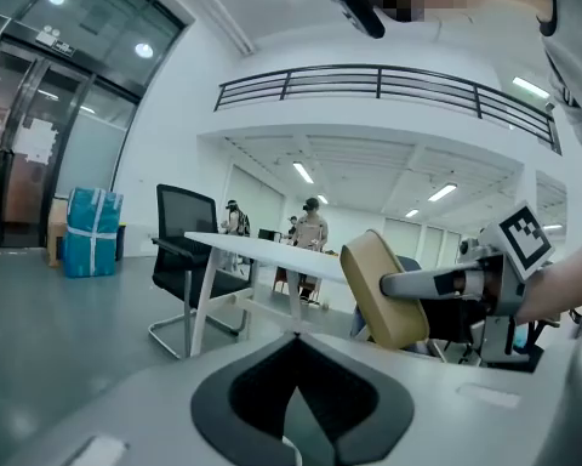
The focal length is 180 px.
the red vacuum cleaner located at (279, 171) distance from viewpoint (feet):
not in frame
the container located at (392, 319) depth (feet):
0.6
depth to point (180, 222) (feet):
3.4
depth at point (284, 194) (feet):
21.3
